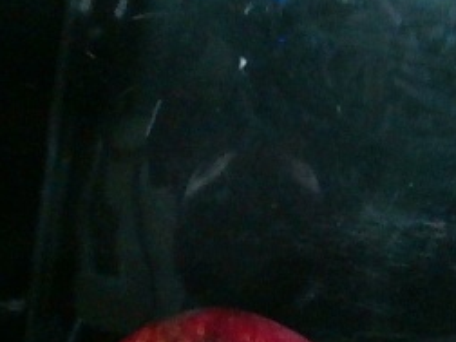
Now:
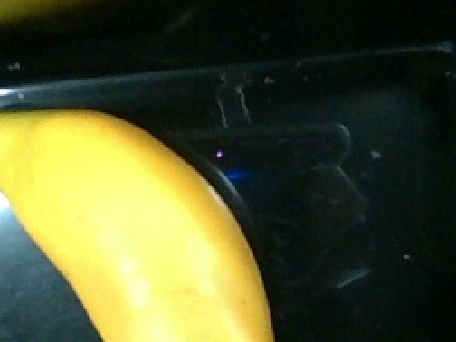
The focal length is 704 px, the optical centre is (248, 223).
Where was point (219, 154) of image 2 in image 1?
out of view
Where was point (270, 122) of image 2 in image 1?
out of view
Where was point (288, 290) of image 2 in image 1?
out of view
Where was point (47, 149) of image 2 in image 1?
out of view
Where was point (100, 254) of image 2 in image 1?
out of view
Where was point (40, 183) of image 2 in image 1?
out of view
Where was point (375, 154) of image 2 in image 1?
out of view
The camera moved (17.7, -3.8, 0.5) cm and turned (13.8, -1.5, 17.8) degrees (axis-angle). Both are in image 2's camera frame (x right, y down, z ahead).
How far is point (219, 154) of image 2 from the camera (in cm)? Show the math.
Match in image 1: out of view, so can't triangulate
Depth ≈ 19.4 cm
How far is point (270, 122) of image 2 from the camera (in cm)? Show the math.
Match in image 1: out of view, so can't triangulate
Depth ≈ 19.3 cm
